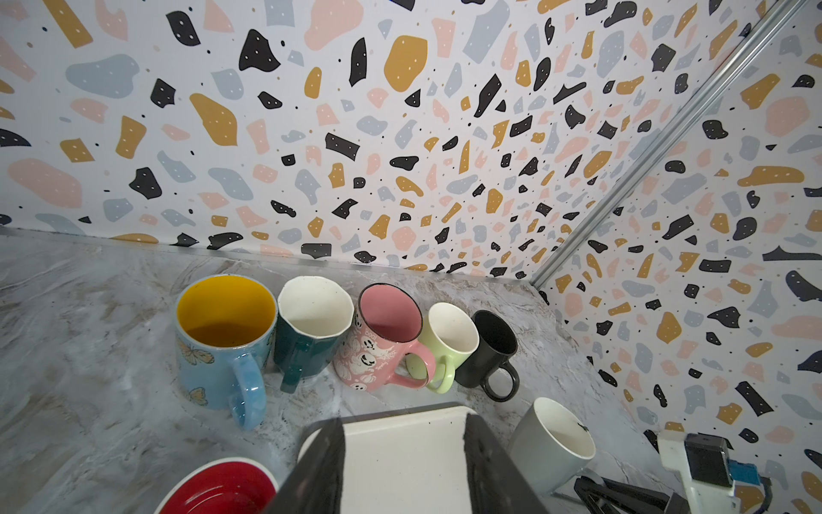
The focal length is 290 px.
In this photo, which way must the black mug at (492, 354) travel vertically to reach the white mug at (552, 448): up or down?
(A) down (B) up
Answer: A
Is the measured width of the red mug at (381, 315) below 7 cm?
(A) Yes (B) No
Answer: B
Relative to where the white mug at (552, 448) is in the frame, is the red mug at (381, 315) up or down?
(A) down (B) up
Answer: B
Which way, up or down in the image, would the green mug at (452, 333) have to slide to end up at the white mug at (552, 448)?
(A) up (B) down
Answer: B
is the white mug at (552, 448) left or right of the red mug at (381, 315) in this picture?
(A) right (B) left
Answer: A
